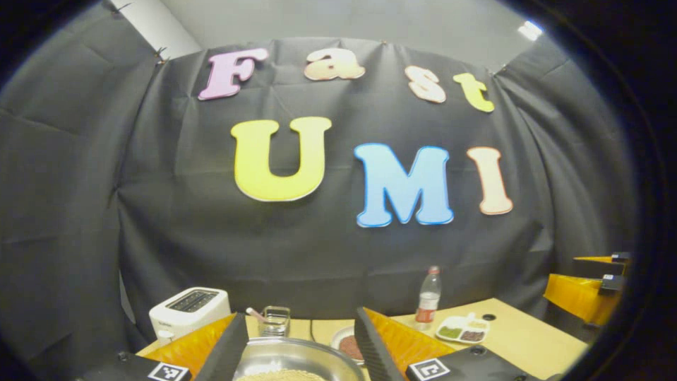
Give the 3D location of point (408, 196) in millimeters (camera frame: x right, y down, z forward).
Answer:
(247, 20, 767)

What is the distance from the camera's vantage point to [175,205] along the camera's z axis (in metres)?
0.662

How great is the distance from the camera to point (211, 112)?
0.753 meters

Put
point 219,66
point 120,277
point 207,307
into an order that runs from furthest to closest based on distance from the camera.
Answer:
point 219,66 → point 120,277 → point 207,307

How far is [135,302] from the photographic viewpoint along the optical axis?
1.831 feet

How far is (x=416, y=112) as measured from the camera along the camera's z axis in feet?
2.789

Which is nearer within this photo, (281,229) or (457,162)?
(281,229)

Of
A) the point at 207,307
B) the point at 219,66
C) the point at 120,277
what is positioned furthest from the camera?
the point at 219,66

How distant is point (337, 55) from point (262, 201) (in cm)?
81.1

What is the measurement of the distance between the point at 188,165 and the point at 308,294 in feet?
2.271

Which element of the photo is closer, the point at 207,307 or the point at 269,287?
the point at 207,307

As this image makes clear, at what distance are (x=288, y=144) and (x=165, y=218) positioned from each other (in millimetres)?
560

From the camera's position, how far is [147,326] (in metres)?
0.546

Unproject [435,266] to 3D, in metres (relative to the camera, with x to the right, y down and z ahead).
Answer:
(0.367, 0.295, 0.730)

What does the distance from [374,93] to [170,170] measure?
2.880 ft

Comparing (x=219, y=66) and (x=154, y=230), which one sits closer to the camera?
(x=154, y=230)

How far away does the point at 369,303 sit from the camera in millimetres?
697

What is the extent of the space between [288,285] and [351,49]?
3.845 ft

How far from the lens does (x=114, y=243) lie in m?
0.519

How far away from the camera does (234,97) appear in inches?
30.53

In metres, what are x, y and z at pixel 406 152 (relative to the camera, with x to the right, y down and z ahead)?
(0.260, -0.164, 0.810)

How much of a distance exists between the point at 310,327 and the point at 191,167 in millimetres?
768

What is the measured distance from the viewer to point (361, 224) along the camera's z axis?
2.427ft
